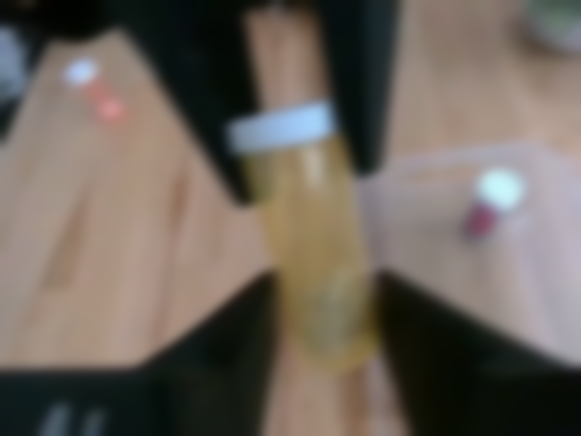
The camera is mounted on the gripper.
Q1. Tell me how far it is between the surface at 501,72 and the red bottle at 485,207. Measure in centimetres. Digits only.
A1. 19.2

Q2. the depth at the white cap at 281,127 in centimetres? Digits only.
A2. 8.5

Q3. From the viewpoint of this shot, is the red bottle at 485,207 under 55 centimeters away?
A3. yes

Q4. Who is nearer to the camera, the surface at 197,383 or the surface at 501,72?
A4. surface at 197,383

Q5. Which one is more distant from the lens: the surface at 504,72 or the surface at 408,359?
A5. surface at 504,72

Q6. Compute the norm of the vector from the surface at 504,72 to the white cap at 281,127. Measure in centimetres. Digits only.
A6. 38.0

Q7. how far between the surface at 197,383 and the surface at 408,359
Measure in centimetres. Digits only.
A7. 5.2

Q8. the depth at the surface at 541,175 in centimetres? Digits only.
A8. 32.0

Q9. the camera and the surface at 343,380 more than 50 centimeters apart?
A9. no

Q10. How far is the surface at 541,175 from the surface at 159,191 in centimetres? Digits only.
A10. 33.6

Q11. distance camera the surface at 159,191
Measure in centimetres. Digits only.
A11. 37.0

